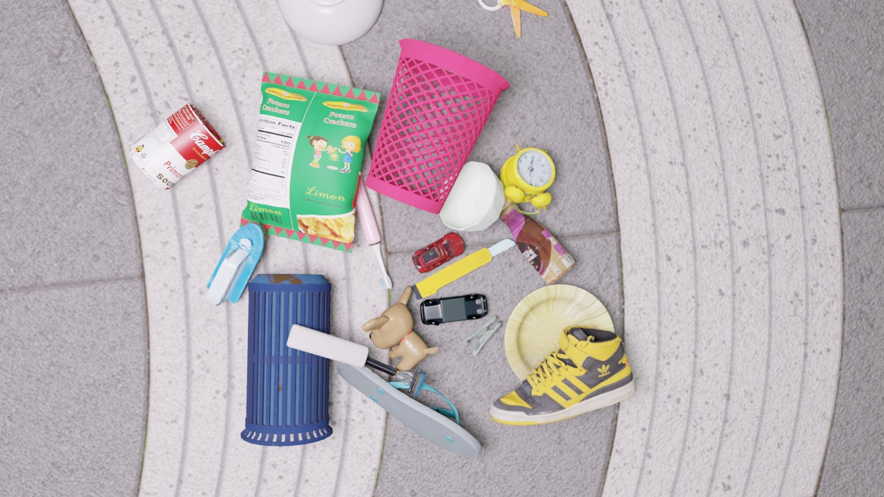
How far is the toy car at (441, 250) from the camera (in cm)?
105.5
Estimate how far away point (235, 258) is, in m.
0.972
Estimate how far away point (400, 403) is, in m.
1.009
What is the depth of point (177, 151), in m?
0.958
